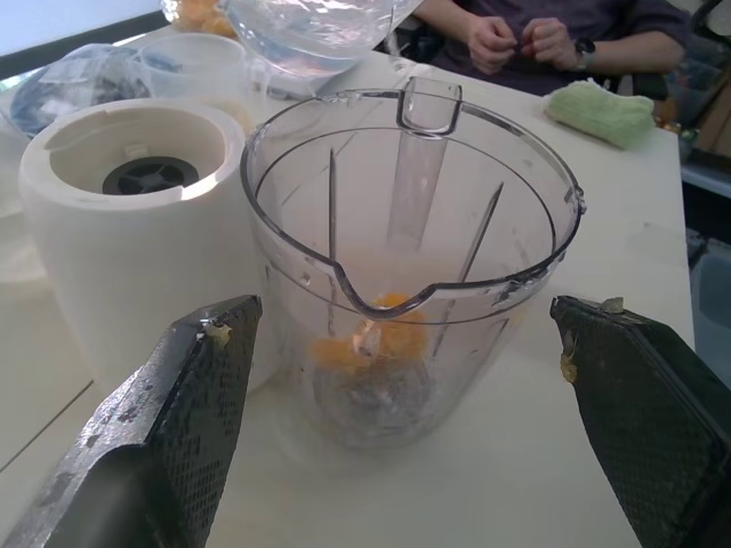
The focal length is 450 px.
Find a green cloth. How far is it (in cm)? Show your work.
Pixel: (604, 113)
Edges: (556, 91), (650, 130)
Apparent size = sqrt((650 - 556)^2 + (130 - 91)^2) = 102 px
True size ≈ 13.2 cm
Distance = focal length * true size / apparent size = 450 * 13.2 / 102 = 58.2 cm
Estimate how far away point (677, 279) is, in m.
0.415
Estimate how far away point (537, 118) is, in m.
0.613
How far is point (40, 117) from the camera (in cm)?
49.6
